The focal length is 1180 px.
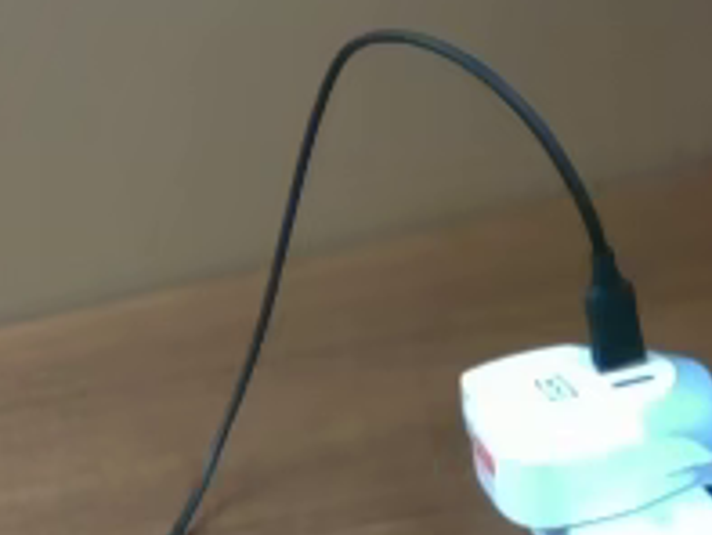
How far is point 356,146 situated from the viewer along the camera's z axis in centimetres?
62.2

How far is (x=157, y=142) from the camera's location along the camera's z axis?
0.599 metres

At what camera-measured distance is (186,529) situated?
0.426m

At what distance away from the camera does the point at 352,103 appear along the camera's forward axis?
0.611 meters

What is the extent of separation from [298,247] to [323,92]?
0.286 feet

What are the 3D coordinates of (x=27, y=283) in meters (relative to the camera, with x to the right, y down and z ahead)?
(-0.177, 0.008, 0.616)

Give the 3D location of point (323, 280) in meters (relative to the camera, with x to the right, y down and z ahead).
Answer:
(-0.019, 0.007, 0.599)

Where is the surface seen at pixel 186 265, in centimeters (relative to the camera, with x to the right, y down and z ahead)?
(-9.2, -0.1, 62.9)

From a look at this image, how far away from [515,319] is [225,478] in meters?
0.153

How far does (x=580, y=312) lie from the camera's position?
53.2cm

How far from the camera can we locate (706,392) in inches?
14.40

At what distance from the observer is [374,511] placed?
421 mm

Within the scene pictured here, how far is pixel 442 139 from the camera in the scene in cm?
62.9

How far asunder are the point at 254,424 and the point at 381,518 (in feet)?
0.290

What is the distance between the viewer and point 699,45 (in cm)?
63.6

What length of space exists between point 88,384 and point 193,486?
0.111 meters

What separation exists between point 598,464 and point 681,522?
0.028 metres

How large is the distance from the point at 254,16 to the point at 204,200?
0.098 m
